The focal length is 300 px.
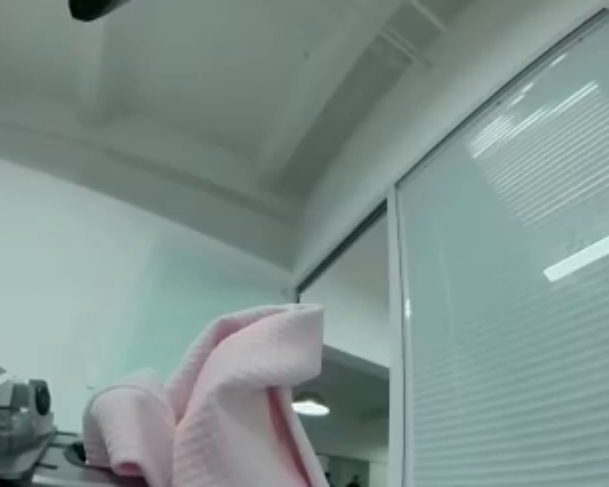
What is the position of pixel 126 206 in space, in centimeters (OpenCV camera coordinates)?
(-100.5, -25.4, 166.8)

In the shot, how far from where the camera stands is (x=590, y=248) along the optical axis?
462mm

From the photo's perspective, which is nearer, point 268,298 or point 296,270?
point 268,298

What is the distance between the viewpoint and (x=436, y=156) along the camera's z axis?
1.135 meters

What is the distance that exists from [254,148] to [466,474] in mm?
2369

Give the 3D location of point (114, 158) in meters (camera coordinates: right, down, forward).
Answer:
(-1.294, -0.648, 2.005)

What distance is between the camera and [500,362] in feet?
1.698

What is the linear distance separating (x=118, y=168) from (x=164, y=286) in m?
1.032

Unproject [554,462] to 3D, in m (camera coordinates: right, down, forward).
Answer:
(0.423, 0.331, 0.313)

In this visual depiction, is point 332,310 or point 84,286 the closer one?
point 84,286

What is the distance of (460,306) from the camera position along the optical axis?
0.696 metres

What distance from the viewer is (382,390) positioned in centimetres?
325.7

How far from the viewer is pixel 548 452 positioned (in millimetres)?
332

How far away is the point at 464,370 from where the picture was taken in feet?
1.923

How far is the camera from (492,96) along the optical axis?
3.177 feet

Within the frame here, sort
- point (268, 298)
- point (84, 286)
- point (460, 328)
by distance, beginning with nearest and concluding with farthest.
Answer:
point (460, 328) < point (84, 286) < point (268, 298)

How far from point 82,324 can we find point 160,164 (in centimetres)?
127.0

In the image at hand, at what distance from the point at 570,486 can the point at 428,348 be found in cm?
47.1

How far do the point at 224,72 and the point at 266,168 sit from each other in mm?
721

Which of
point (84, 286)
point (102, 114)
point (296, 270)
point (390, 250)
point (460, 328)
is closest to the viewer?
point (460, 328)

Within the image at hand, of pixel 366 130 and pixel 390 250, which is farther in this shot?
pixel 366 130

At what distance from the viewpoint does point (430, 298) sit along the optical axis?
2.655 ft

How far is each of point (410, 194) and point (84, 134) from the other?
2219 millimetres
